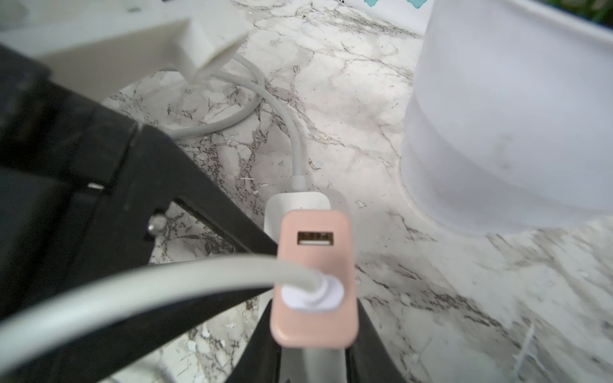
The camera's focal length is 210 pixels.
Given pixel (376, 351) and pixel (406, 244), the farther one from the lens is pixel (406, 244).
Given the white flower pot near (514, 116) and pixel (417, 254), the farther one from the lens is pixel (417, 254).
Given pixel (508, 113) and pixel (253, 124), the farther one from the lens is pixel (253, 124).
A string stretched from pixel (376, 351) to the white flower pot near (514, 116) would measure 8.2 cm.
